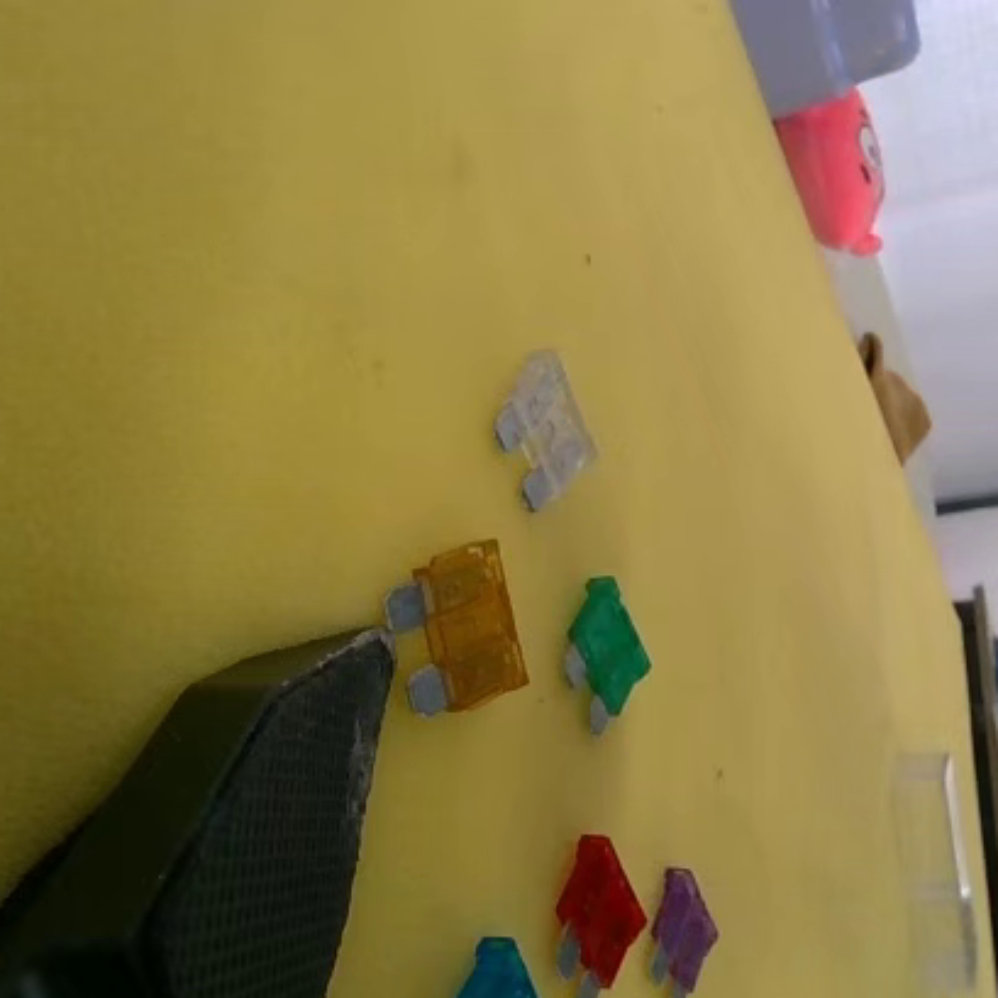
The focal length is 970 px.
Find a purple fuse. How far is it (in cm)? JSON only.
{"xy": [686, 928], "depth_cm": 16.9}
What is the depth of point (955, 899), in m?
0.393
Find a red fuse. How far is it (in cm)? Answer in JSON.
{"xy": [599, 913], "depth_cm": 14.0}
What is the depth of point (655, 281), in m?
0.213
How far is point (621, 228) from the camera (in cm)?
19.8
